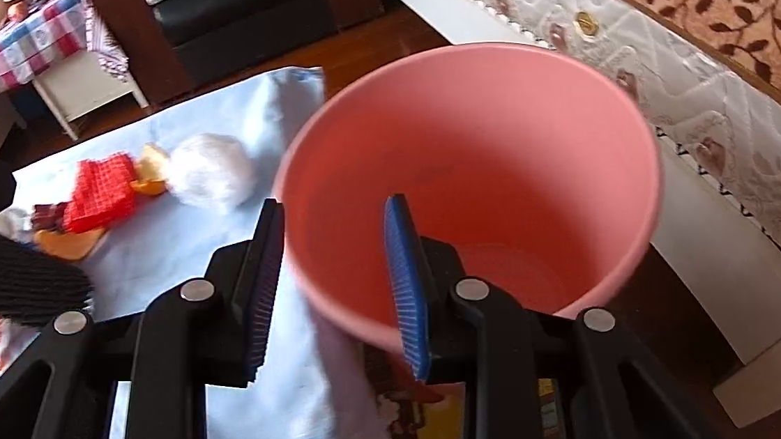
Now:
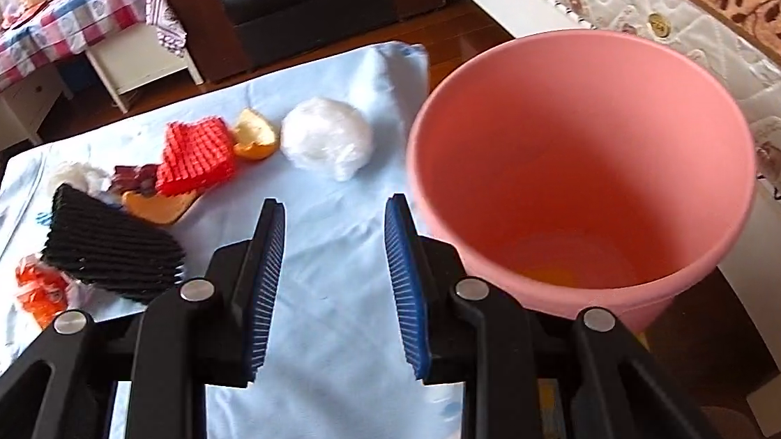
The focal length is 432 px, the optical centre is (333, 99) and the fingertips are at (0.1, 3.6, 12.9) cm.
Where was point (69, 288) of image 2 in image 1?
[1, 321]
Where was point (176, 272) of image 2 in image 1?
[84, 305]
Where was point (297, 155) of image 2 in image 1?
[182, 191]
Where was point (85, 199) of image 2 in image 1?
out of view
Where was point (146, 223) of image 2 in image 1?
[58, 260]
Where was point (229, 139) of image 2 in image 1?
[131, 175]
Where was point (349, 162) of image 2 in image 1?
[226, 198]
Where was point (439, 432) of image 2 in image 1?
out of view
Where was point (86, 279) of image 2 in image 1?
[5, 314]
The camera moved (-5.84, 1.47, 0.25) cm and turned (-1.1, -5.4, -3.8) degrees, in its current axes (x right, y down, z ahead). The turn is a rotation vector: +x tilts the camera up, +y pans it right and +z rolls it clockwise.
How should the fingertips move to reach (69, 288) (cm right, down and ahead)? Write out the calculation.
Match in image 1: (1, 321)
Lens distortion: too large to triangulate
Depth: about 26.4 cm
Right of the camera: about -20.5 cm
Down from the camera: about 14.7 cm
Offset = (right, down, depth) - fingertips = (-20.5, 14.7, 26.4) - (0.1, 3.6, 12.9) = (-20.6, 11.1, 13.5) cm
Between the fingers? no
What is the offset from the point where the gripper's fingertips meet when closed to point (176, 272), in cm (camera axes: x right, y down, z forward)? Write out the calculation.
Match in image 1: (84, 305)
Lens distortion: too large to triangulate
Depth: about 26.9 cm
Right of the camera: about -11.0 cm
Down from the camera: about 12.0 cm
Offset = (right, down, depth) - fingertips = (-11.0, 12.0, 26.9) - (0.1, 3.6, 12.9) = (-11.1, 8.4, 14.0) cm
Between the fingers? no
